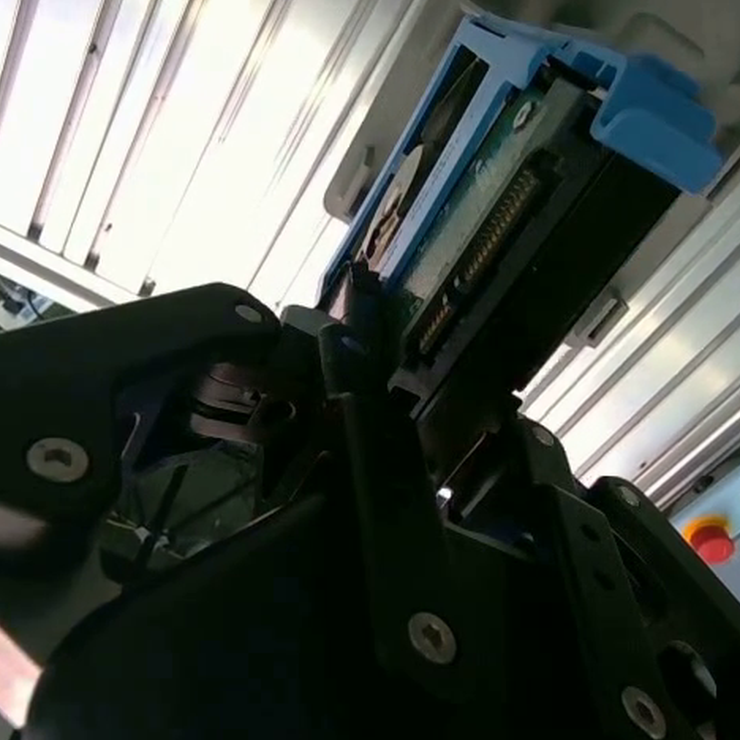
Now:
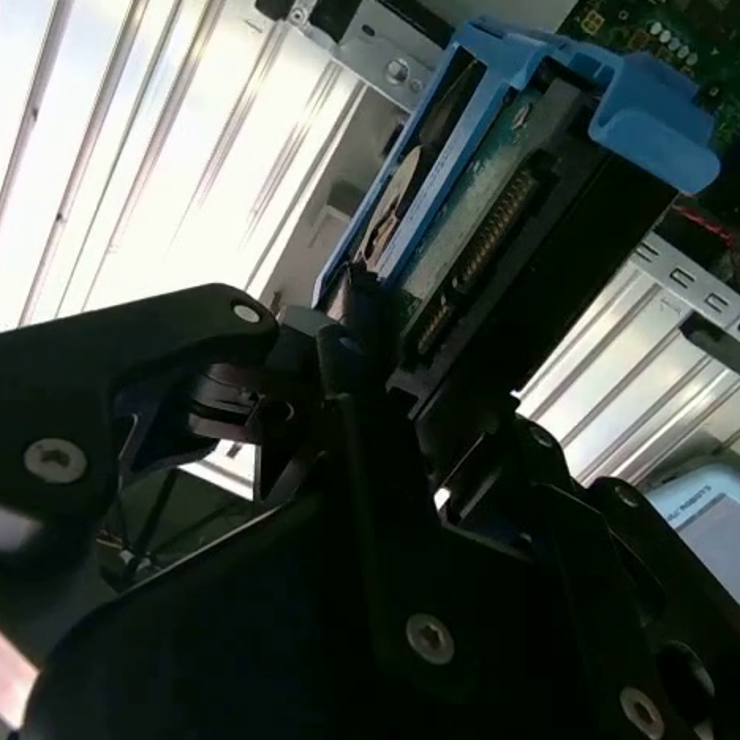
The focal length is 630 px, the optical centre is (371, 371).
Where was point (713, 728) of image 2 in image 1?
on the gripper
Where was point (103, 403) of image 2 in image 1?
on the gripper
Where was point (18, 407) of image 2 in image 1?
on the gripper
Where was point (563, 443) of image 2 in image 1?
[701, 357]
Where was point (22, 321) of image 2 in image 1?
[44, 197]
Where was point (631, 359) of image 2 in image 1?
out of view
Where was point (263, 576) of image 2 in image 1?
on the gripper
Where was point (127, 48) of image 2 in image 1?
out of view
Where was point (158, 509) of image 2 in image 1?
[174, 488]
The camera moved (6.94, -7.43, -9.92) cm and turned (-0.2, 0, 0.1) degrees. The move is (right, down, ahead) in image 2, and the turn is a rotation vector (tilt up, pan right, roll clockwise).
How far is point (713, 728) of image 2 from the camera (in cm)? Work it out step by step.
In image 1: it moves with the camera, so can't triangulate
Estimated depth ≈ 8.6 cm
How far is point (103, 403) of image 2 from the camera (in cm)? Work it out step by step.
In image 1: it moves with the camera, so can't triangulate
Estimated depth ≈ 7.9 cm
